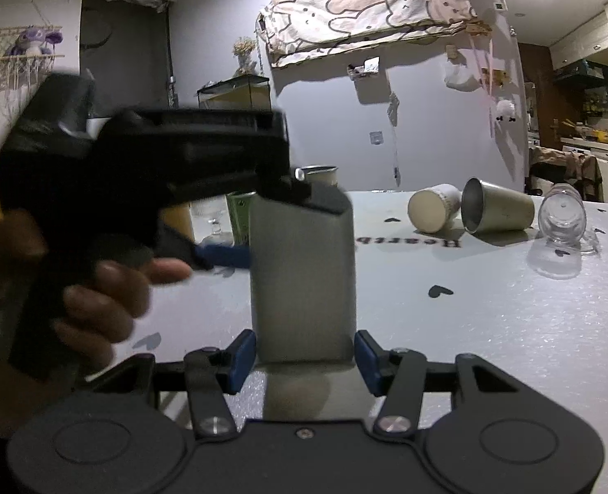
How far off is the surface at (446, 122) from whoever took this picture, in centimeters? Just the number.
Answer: 108.4
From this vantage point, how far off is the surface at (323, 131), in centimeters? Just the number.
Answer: 131.6
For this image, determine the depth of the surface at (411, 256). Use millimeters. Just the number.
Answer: 350
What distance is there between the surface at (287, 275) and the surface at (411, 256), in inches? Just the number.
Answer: 10.5
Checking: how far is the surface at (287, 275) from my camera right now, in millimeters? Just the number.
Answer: 121
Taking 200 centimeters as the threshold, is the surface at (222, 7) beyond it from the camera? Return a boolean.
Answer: false
